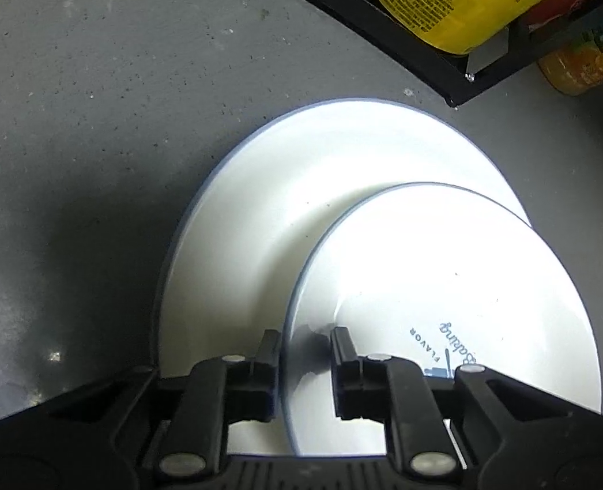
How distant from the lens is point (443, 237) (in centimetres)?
18.9

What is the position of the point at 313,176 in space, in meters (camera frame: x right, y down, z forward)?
(0.005, -0.026, 0.166)

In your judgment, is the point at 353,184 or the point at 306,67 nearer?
the point at 353,184

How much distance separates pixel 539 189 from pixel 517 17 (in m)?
0.146

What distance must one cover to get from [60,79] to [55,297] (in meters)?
0.098

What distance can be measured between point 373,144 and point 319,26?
0.345ft

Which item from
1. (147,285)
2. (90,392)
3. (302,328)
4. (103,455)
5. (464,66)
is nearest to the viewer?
(103,455)

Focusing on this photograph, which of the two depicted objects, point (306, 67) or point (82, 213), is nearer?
point (82, 213)

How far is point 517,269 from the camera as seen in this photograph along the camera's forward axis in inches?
7.57

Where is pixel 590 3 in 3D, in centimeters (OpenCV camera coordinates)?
(14.9, -12.5, 16.0)

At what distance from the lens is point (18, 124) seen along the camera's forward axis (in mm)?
154

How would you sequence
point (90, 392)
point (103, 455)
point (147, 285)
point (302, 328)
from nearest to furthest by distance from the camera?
1. point (103, 455)
2. point (90, 392)
3. point (302, 328)
4. point (147, 285)

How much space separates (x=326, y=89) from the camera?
0.740ft

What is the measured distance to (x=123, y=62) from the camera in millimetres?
179

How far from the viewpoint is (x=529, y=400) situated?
3.19 inches

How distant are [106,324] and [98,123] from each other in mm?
87

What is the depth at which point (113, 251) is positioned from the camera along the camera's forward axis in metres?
0.167

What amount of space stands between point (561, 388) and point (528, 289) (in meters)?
0.057

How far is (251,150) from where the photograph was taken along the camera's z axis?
0.500 feet

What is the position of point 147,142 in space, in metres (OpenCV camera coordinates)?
(-0.069, -0.045, 0.179)

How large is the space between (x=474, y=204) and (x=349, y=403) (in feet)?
0.381

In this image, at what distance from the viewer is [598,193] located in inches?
13.91

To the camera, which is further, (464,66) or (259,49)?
(464,66)
